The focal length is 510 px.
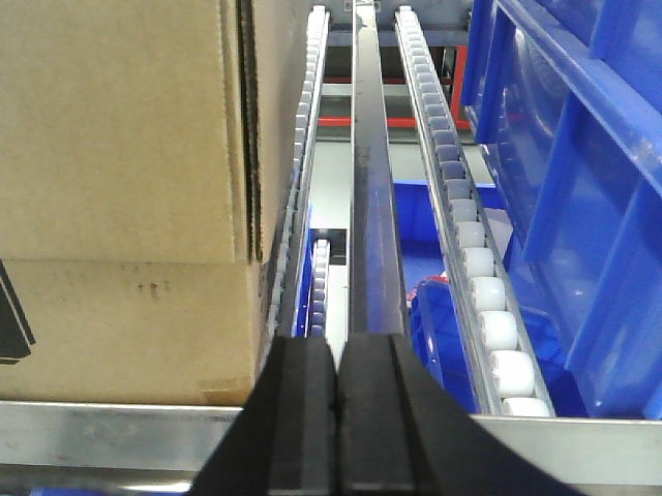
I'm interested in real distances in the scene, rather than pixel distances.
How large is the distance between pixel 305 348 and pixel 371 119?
20.22 inches

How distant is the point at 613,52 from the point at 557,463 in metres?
0.229

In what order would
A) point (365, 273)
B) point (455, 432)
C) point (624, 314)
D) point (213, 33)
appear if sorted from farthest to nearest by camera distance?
point (365, 273), point (624, 314), point (213, 33), point (455, 432)

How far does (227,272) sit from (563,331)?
0.245 meters

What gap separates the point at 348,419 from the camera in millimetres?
84

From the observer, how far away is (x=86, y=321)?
0.258 m

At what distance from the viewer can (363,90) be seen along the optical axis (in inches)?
25.41

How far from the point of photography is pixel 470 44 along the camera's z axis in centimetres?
60.5

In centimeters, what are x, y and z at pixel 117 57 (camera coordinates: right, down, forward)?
(-7.3, -5.9, 17.7)

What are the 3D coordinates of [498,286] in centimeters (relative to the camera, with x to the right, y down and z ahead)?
(13.1, 4.4, 40.7)

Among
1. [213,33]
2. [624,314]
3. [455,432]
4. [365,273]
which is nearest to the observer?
[455,432]

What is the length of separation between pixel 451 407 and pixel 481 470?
0.017m

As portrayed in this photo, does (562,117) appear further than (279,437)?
Yes

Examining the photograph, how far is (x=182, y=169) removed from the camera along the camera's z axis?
0.196m

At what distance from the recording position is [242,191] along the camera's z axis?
0.674 ft

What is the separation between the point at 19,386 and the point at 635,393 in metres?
0.338

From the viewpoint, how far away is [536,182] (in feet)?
1.358

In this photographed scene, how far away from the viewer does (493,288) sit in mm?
406

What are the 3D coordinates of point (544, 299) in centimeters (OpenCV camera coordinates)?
(16.1, 5.2, 39.1)

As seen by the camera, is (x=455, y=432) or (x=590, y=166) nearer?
(x=455, y=432)

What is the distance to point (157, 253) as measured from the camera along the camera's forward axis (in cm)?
21.9

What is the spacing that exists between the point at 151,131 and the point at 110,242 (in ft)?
0.182

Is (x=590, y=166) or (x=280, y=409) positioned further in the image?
(x=590, y=166)
